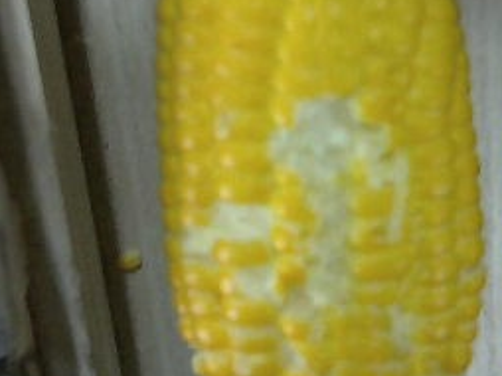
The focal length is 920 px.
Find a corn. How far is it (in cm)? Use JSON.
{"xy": [319, 141], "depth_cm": 11.8}
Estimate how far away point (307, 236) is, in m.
0.119
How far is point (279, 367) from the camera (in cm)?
12.3
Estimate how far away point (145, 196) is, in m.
0.213
